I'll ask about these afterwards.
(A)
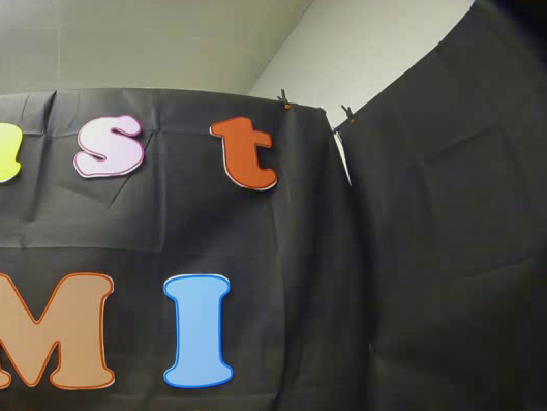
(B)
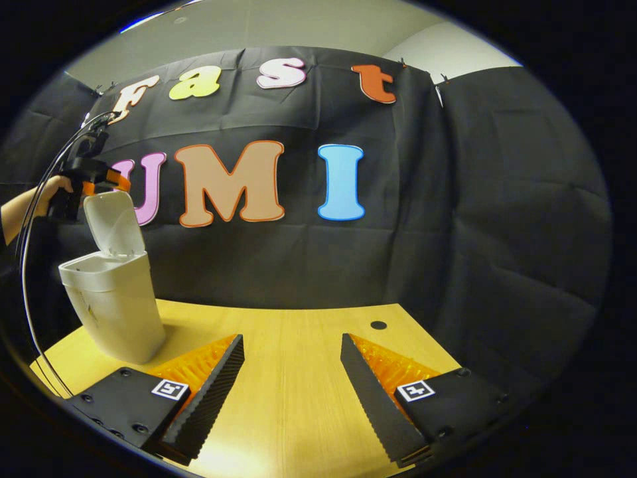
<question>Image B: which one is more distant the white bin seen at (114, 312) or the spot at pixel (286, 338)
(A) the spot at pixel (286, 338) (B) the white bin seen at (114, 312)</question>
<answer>A</answer>
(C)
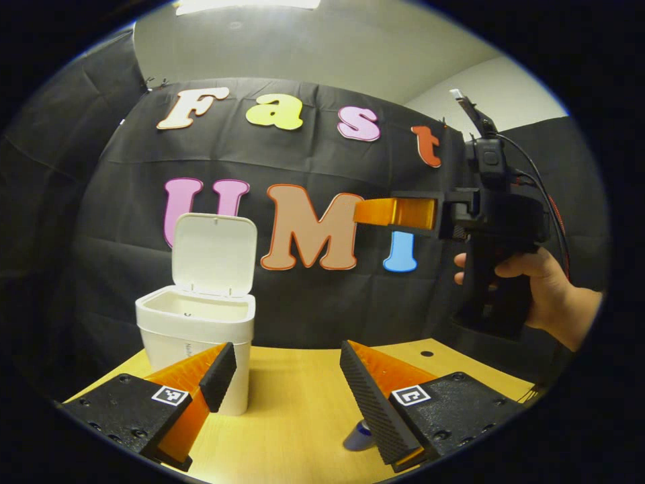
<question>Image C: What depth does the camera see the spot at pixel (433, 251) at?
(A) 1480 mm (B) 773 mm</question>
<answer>B</answer>
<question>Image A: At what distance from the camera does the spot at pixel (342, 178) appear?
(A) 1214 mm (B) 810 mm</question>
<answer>A</answer>
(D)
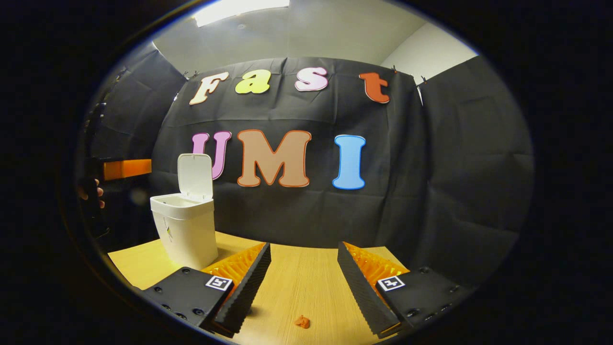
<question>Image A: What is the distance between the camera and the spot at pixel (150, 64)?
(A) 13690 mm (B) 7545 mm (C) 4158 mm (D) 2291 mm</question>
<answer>D</answer>
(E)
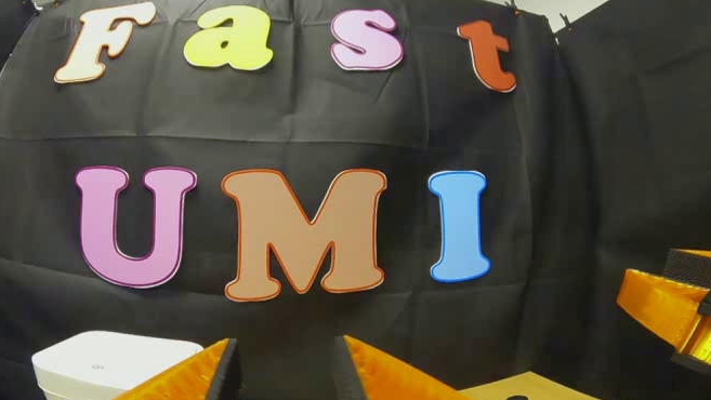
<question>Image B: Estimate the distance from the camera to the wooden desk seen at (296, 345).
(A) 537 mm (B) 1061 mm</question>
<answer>A</answer>
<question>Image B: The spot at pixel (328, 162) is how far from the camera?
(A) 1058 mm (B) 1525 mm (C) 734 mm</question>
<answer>C</answer>
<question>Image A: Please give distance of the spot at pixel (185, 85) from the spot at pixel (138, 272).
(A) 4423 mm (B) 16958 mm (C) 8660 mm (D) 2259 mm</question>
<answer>D</answer>
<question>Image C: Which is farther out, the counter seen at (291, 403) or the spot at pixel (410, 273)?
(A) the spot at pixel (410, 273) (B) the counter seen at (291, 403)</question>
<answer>A</answer>
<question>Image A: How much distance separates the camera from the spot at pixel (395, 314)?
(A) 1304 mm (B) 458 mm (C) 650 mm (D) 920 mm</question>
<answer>D</answer>
